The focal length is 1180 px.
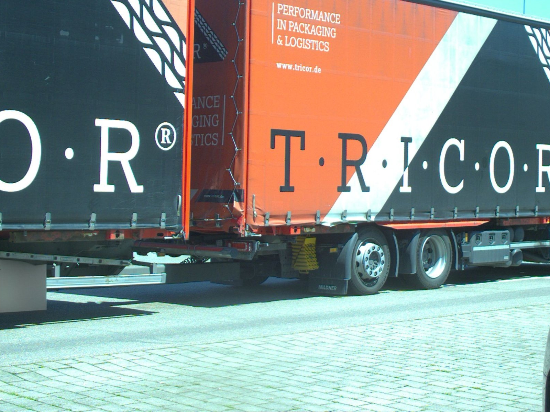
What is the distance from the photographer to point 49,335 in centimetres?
1092

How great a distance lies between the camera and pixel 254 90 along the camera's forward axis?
43.5 ft

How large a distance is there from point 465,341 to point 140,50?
4535 mm

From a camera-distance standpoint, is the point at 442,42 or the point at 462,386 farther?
the point at 442,42

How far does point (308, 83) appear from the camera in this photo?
13.9 meters

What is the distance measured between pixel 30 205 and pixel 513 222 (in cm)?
850

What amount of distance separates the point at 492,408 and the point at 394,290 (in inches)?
340

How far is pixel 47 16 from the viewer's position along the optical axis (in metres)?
11.2

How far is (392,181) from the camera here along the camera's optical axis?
15.1m

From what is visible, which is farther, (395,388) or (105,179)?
(105,179)

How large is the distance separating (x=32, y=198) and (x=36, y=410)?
4.40m

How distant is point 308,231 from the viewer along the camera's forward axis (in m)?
14.1

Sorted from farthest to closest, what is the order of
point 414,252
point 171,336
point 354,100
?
point 414,252 > point 354,100 > point 171,336

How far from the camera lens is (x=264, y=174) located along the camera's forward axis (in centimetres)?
1339

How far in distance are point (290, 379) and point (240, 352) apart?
107cm

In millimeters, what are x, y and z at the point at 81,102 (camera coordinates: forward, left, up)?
(11517, 1889, 1006)

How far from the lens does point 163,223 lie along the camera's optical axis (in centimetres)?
1228

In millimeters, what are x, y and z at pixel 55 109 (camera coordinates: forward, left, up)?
(11267, 2089, 914)

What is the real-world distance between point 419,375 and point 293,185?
18.2ft

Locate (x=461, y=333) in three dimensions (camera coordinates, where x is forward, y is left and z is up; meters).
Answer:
(10.71, -1.70, -1.16)

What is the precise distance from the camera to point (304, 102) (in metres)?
13.9

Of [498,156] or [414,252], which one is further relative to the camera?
[498,156]

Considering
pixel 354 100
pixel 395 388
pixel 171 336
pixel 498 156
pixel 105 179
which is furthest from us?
pixel 498 156
